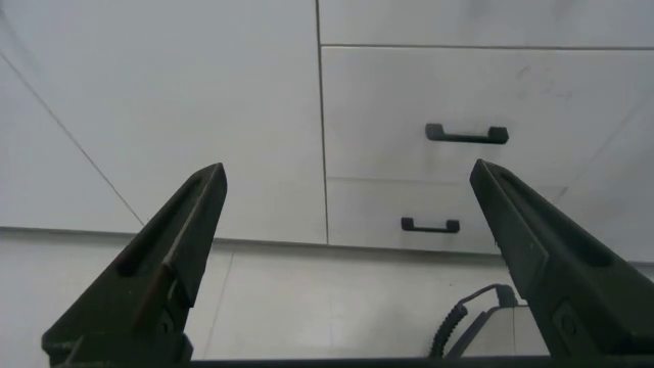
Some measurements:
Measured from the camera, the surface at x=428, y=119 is 16.3 inches away.
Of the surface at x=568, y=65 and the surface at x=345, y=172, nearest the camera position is the surface at x=568, y=65.
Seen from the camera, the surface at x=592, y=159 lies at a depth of 17.5 inches.
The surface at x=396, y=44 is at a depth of 13.6 inches.
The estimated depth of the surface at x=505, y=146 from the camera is 17.2 inches.
